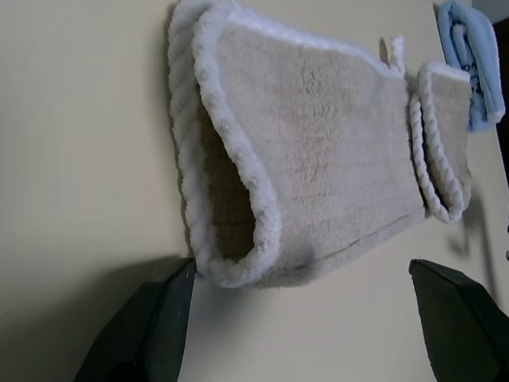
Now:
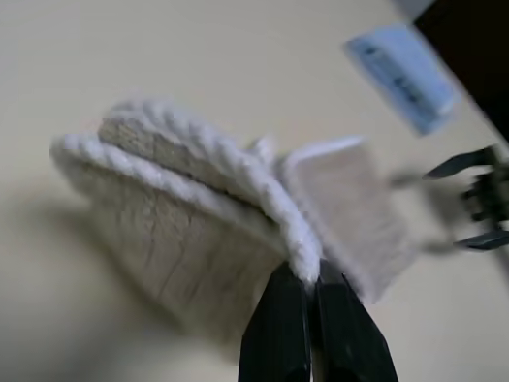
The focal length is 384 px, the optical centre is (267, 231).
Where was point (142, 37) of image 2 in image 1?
out of view
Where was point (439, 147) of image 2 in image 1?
[468, 153]
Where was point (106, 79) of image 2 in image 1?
out of view
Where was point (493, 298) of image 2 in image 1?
hidden
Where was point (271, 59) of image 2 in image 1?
out of view
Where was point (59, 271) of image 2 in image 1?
[146, 36]
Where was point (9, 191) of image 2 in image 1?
out of view
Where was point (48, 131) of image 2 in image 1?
out of view
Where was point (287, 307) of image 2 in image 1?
on the gripper
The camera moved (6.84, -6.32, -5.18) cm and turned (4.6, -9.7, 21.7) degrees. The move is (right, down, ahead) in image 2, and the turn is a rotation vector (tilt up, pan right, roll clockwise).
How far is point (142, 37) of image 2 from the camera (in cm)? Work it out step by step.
In image 1: out of view, so can't triangulate
Estimated depth ≈ 31.6 cm
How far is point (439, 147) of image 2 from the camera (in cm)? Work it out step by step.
In image 1: (468, 153)
Lens distortion: small
Corrected for the turn = (468, 153) rotated by (-4.6, 9.7, -21.7) degrees = (509, 91)
Shift in x = 509 - 439 = 70 px
Pixels from centre = 509 - 267 = 242 px
Depth = (focal length * move right - pixels from centre * move ahead) / shift = (384 * 6.84 - 242 * (-5.18)) / 70 = (2626.56 - (-1253.56)) / 70 = 3880.12 / 70 = 55.4 cm
